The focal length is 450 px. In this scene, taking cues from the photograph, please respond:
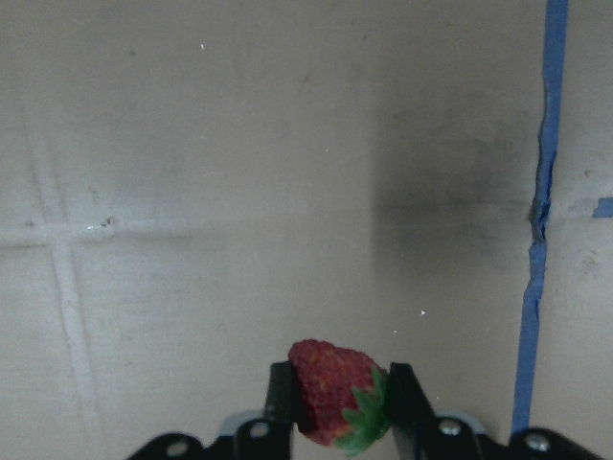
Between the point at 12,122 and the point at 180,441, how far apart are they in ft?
0.569

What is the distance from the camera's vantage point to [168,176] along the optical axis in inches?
8.28

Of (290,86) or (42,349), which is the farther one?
(42,349)

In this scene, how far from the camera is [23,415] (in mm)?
240

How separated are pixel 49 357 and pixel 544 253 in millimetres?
262

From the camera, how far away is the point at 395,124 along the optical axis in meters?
0.208

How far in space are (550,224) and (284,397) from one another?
16.6 centimetres

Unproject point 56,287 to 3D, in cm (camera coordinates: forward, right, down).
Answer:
(22.2, -12.6, 2.9)

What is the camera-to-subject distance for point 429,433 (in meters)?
0.110

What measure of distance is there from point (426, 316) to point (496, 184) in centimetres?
7.6

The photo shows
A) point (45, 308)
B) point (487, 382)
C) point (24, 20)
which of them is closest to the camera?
point (24, 20)

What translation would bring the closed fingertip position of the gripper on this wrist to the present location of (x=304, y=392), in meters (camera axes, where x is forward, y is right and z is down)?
(-0.019, -0.013, -0.006)

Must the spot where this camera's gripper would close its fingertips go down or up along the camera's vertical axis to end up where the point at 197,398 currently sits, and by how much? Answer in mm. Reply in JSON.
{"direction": "down", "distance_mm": 33}

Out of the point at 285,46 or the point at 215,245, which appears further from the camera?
the point at 215,245

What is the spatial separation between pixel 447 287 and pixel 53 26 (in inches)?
8.68

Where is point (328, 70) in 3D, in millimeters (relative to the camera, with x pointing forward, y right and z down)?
(201, 9, -72)

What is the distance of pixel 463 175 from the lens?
0.215 metres

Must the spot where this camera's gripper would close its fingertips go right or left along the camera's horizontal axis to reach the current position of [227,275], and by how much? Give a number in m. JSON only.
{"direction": "left", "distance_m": 0.052}

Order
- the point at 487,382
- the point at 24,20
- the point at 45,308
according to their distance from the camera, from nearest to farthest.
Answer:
the point at 24,20
the point at 45,308
the point at 487,382

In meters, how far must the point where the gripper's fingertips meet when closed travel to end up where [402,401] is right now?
0.034

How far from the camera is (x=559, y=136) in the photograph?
0.212 metres

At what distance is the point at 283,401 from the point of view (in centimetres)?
12.9

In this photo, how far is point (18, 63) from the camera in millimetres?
195

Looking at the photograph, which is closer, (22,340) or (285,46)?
(285,46)

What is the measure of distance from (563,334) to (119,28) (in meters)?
0.267

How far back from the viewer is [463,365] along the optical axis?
0.242 m

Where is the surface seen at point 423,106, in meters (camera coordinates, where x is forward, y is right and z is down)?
(0.206, 0.053, -0.057)
